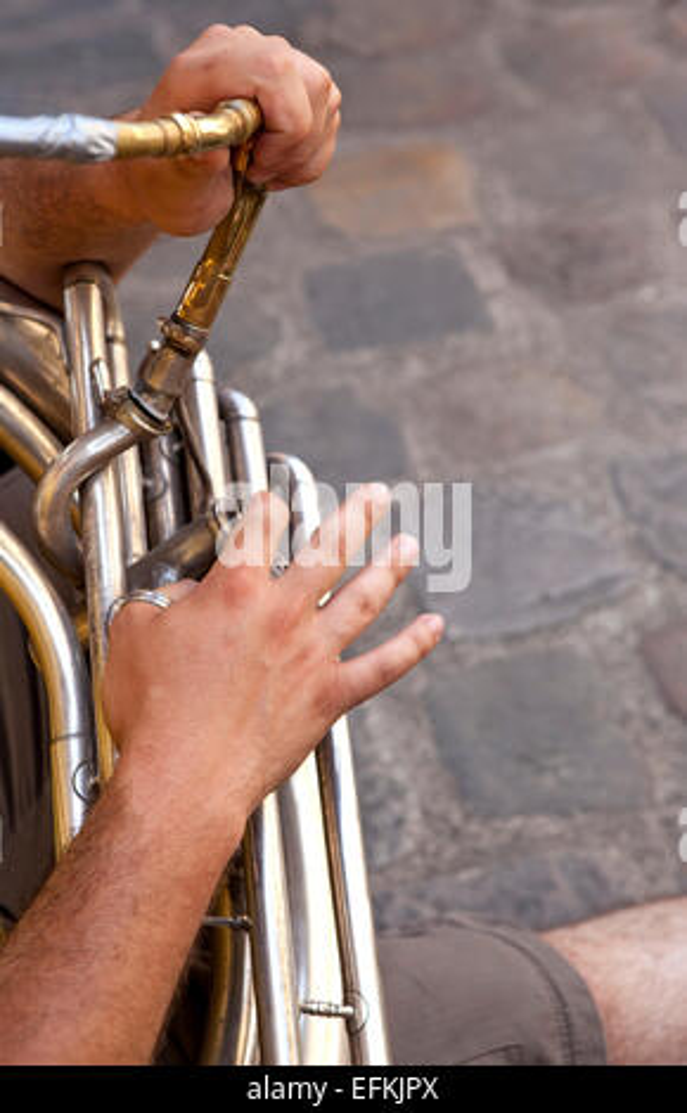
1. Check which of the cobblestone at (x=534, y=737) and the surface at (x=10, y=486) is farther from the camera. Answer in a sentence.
The cobblestone at (x=534, y=737) is farther.
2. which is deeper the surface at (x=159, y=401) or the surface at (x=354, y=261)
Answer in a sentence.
That would be the surface at (x=354, y=261).
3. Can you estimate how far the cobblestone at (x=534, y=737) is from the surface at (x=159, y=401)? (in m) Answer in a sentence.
My estimate is 0.57 meters.
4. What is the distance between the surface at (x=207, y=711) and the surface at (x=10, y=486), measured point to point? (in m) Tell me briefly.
Roughly 0.28 meters in a straight line.
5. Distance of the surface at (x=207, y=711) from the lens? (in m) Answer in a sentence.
Its depth is about 1.00 meters.
